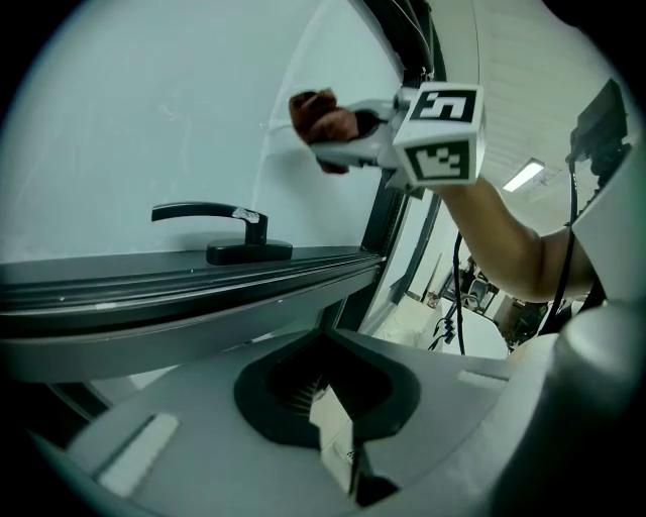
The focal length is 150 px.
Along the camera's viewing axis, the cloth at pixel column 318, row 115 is one hundred thirty-four millimetres out.
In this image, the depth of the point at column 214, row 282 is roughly one hundred thirty-six millimetres.
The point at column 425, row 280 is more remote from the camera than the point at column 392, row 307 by six hundred eleven millimetres.
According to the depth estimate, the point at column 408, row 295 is two thousand six hundred ninety-eight millimetres from the camera.
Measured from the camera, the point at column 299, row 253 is two hundred sixty-five millimetres away.
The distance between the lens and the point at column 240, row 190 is one hundred eighty-six millimetres.
